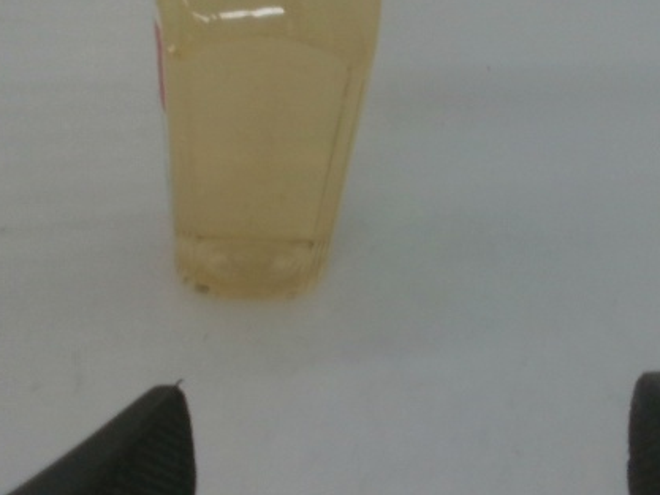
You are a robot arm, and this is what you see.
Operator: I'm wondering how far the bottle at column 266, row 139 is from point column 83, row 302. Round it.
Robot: Approximately 11 cm.
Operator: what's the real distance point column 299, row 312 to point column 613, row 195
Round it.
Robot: It's about 17 cm.
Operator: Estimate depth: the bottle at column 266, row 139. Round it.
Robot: About 21 cm.
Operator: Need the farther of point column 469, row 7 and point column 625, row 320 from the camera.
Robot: Point column 469, row 7 lies farther out.
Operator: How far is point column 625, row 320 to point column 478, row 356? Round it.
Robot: Best guess: 7 cm.
